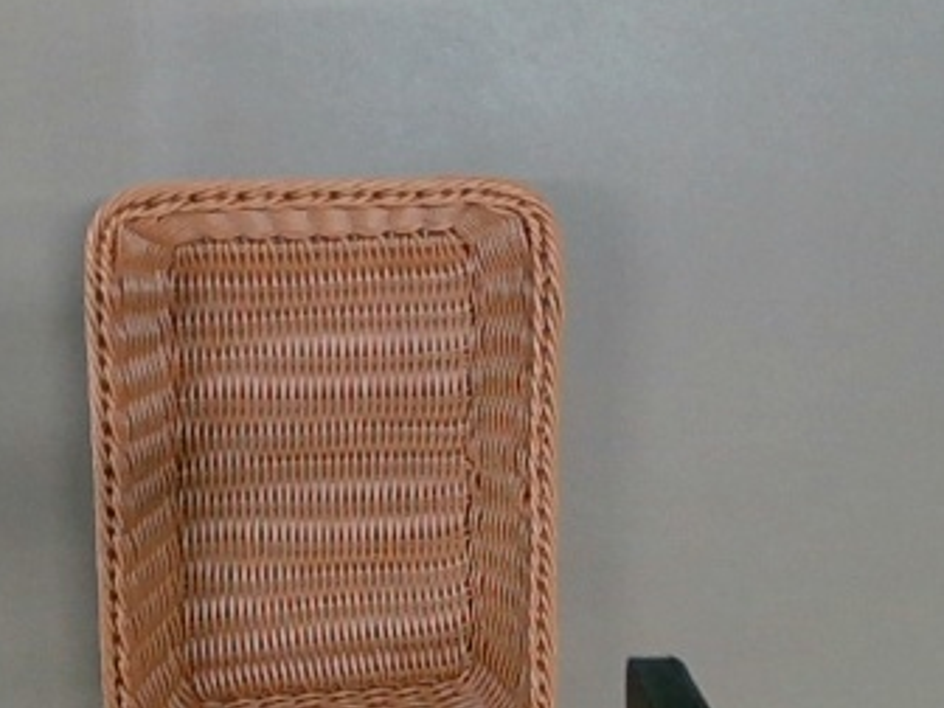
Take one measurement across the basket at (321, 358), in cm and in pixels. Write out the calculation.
Physical span ~ 23.9 cm
Edges: (100, 496), (555, 485)
Span in pixels = sqrt((555 - 100)**2 + (496 - 485)**2) = 455 px
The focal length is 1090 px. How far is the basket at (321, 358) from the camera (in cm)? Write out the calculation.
Distance = focal length * physical span / span in pixels = 1090 * 23.9 / 455 = 57.3 cm
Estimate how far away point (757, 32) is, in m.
0.606
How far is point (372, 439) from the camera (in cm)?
62.2
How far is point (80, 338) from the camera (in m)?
0.607
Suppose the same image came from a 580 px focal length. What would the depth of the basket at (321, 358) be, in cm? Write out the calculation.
Distance = focal length * physical span / span in pixels = 580 * 23.9 / 455 = 30.5 cm
